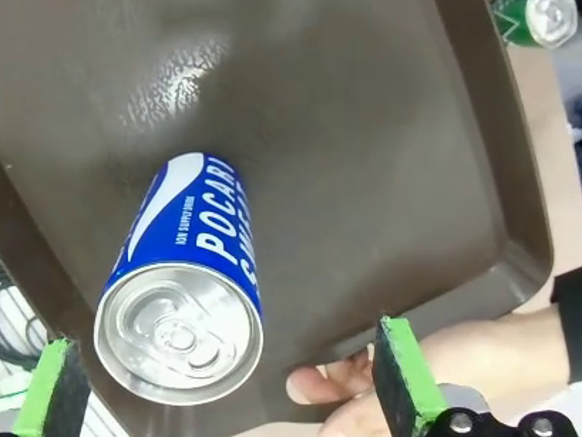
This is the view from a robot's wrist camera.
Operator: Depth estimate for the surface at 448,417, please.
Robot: 4.0 inches.
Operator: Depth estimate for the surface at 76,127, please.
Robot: 13.2 inches.
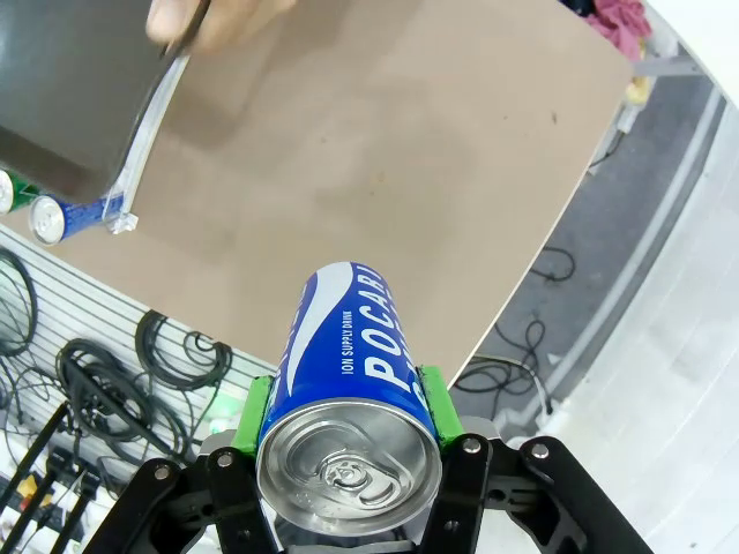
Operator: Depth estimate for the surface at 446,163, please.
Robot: 18.5 inches.
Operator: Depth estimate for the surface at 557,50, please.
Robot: 16.7 inches.
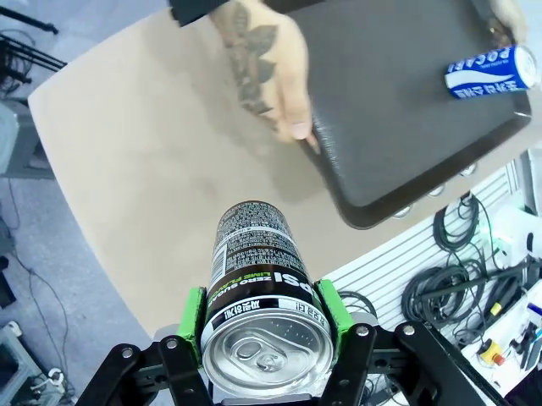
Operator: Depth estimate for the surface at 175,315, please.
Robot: 22.4 inches.
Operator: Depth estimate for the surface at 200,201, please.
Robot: 20.9 inches.
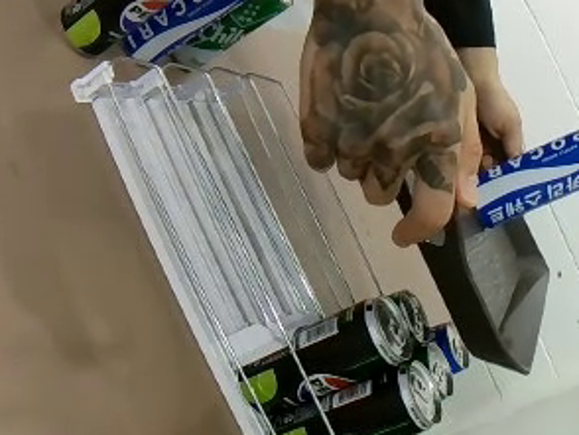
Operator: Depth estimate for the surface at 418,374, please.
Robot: 21.0 inches.
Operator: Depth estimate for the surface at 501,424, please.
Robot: 84.8 inches.
